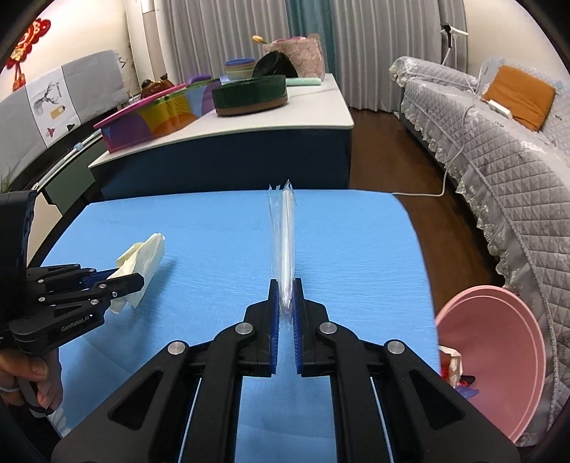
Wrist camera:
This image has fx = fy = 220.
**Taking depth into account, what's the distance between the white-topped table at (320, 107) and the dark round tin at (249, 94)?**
Close to 0.124 meters.

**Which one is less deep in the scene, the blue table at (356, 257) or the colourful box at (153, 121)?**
It's the blue table.

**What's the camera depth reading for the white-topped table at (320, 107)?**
Its depth is about 0.332 meters.

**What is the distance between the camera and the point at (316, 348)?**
It's about 0.069 meters away.

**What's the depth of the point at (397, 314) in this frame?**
The depth is 0.175 meters.

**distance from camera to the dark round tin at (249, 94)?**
The dark round tin at (249, 94) sits about 0.311 meters away.

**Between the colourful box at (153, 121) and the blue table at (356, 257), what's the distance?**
About 0.402 meters.

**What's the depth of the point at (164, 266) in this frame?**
Looks like 0.245 meters.

